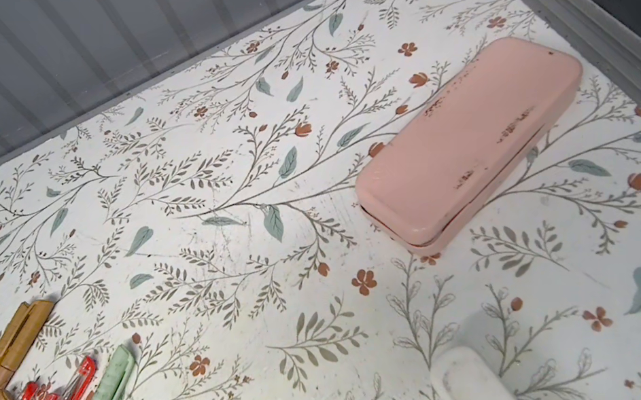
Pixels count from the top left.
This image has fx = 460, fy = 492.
(1) Does the surface at column 330, row 65 appear deeper in the image than the surface at column 411, row 337? Answer yes or no.
Solution: Yes.
(2) Depth estimate for the surface at column 484, row 26, please. Measure in cm. Just the number.
Solution: 40.6
(3) Seen from the camera, which is farther off, the surface at column 453, row 171 or the surface at column 2, row 216?
Solution: surface at column 2, row 216
(4) Estimate the camera's range to the surface at column 154, row 375. Measure in cm. Just the number.
Solution: 32.6
(5) Please report the distance between the lens and the surface at column 406, row 264. Measure in cm. Just the number.
Solution: 31.2
(6) Please give distance of the surface at column 2, row 216 from the surface at column 406, row 264. Measure in cm. Just the number.
Solution: 44.4
